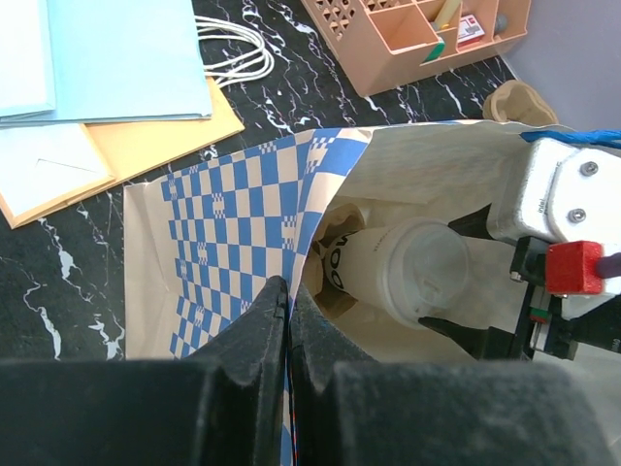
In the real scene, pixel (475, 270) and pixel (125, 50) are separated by 439 mm, point to point.
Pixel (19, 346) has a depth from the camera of 362 mm.
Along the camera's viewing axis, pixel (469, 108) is 649 mm out.
